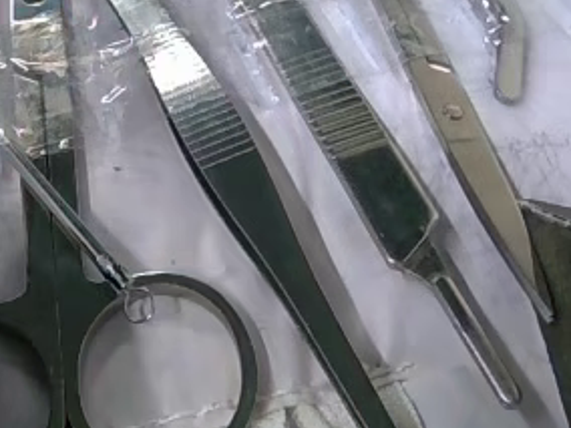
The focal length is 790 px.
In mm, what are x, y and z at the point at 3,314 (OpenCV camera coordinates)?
(-36, 13, 99)

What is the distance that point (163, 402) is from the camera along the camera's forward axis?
0.094m

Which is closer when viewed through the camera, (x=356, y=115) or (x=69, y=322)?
(x=69, y=322)

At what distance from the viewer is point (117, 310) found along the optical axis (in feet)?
0.331

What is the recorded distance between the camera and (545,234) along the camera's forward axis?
0.332ft

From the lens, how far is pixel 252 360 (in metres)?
0.098

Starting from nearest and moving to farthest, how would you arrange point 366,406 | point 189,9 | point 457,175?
point 366,406 → point 457,175 → point 189,9

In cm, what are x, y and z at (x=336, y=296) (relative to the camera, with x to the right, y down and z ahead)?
(0.6, 1.0, 10.3)

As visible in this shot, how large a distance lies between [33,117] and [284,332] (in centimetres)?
5.1

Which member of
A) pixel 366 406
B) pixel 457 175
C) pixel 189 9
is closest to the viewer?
pixel 366 406

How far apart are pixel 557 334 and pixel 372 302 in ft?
0.070

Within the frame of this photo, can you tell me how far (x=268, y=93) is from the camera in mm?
124

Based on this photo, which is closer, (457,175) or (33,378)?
(33,378)

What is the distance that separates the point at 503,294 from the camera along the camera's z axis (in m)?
0.105

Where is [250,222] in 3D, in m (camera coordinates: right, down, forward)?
(-0.005, 0.001, 0.108)

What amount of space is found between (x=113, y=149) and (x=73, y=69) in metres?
0.019

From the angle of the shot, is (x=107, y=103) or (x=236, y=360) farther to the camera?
(x=107, y=103)

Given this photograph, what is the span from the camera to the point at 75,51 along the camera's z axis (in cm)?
12.8

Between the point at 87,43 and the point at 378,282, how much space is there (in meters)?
0.063

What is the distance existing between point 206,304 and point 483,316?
0.112 ft

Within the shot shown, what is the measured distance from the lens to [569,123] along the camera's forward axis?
122 mm

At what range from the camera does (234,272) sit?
10.6 centimetres

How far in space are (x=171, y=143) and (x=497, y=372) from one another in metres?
0.054
